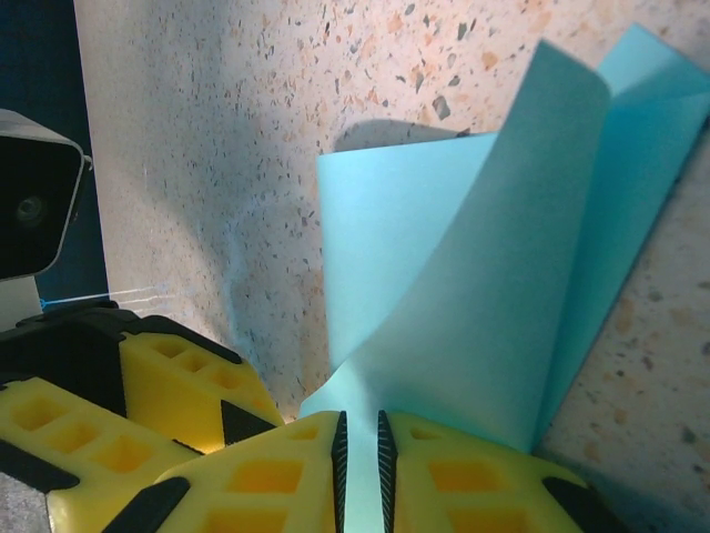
deeper of the surface at (524, 213) and the surface at (237, 168) ... The surface at (237, 168).
the surface at (275, 416) distance to camera ... 128 mm.
true distance the surface at (524, 213) to the surface at (460, 46) ... 32 mm.
sensor-to-surface at (541, 328) distance ... 66 mm.
the surface at (538, 330) distance from lens ... 67 mm.
depth at the surface at (256, 453) ... 71 mm.
the surface at (460, 46) z-depth ... 74 mm.
point-to-point distance the surface at (275, 416)–the surface at (256, 453) ... 59 mm.
